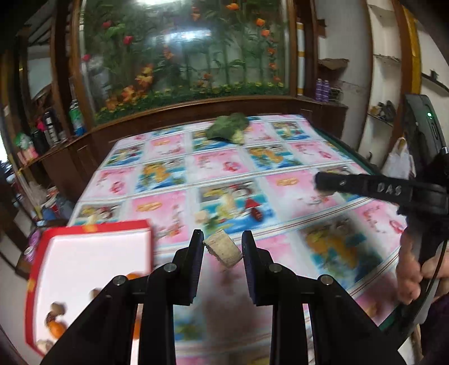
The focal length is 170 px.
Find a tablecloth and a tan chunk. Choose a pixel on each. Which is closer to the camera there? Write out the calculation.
Tablecloth: at (295, 196), depth ≈ 31.7 cm
Tan chunk: at (222, 252), depth ≈ 10.1 cm
Compare the depths: 10.1 < 31.7
Closer to the camera: tan chunk
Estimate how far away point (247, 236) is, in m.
0.11
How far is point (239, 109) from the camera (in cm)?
127.9
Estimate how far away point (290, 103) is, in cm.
130.0
